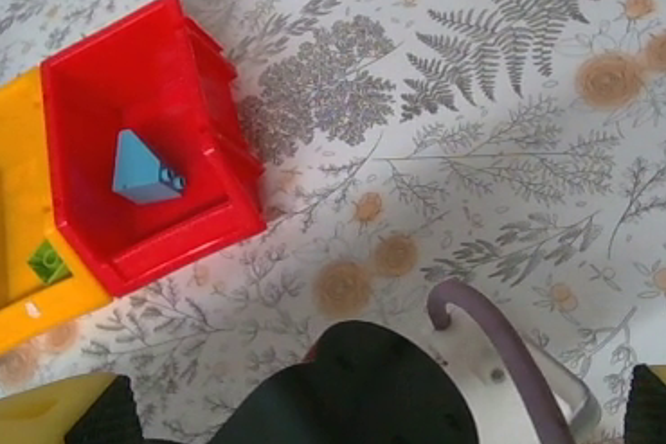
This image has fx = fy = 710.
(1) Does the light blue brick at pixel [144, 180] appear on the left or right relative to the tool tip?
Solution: Left.
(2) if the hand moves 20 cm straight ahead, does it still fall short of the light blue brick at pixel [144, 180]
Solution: Yes.
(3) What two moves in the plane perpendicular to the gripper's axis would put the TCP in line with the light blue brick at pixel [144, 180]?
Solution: 16.0 cm to the left; 16.9 cm down.
